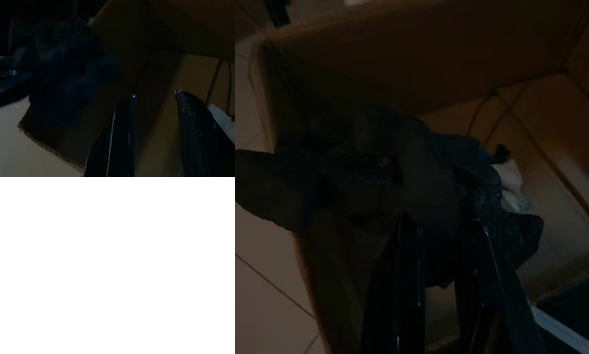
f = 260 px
3D distance between the spot at pixel (221, 107) and the spot at pixel (189, 6): 0.172 meters
relative depth the spot at pixel (181, 87) wrt the spot at pixel (155, 173): 0.062 meters
the spot at pixel (189, 6) vs the spot at pixel (118, 173) closest: The spot at pixel (118, 173)
camera depth of the spot at pixel (221, 107): 0.416 meters
the spot at pixel (152, 158) camera depth: 0.408 meters
measured distance the spot at pixel (181, 87) to the spot at pixel (118, 173): 0.406 meters
